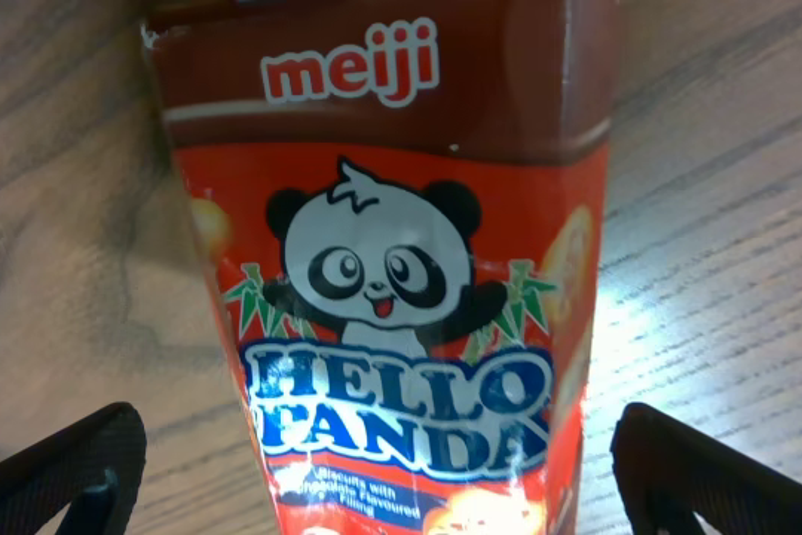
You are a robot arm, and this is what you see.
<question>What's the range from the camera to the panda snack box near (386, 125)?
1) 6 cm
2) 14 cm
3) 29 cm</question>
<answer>1</answer>
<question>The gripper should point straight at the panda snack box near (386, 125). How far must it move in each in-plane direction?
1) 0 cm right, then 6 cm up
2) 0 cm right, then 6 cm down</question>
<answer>1</answer>
